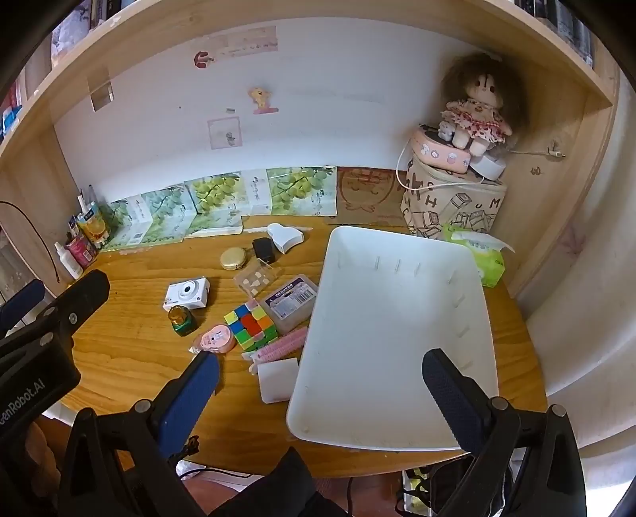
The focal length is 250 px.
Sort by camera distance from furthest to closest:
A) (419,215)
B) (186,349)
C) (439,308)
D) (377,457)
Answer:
1. (419,215)
2. (439,308)
3. (186,349)
4. (377,457)

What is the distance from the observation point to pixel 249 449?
0.26 metres

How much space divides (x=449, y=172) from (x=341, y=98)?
251 mm

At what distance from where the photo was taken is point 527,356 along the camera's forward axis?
1.046 feet

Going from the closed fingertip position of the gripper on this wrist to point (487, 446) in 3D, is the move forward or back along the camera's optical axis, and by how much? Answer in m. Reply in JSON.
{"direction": "back", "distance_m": 0.085}

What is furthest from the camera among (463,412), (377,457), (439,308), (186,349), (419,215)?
(419,215)

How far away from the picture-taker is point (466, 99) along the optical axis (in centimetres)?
34.4

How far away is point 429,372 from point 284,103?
1.621ft

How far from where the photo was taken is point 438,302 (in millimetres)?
400

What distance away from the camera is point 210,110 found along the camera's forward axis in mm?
375

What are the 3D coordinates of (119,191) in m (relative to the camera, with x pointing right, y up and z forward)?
(-0.569, 0.247, 0.480)

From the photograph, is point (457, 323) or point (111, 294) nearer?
point (457, 323)

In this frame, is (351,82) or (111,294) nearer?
(351,82)

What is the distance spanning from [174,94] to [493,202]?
2.246ft

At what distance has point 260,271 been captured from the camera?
0.45 metres

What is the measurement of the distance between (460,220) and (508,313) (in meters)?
0.21

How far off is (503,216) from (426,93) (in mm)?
301

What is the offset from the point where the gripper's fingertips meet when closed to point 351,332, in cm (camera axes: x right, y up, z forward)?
(4.3, -4.3, 23.9)

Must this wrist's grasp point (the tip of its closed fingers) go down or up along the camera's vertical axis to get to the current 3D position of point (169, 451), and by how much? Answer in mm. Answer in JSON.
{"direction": "down", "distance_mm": 18}

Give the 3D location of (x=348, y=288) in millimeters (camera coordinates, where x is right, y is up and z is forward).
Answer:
(45, -14, 417)

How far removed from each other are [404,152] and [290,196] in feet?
0.94

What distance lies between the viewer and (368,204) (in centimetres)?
57.5

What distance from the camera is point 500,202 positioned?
1.268ft

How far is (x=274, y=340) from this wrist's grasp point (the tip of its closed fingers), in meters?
0.23

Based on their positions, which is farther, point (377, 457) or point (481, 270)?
point (481, 270)

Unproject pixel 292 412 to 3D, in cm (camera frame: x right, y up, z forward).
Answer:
(-3.1, -13.6, 22.6)

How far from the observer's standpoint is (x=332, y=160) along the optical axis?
487mm
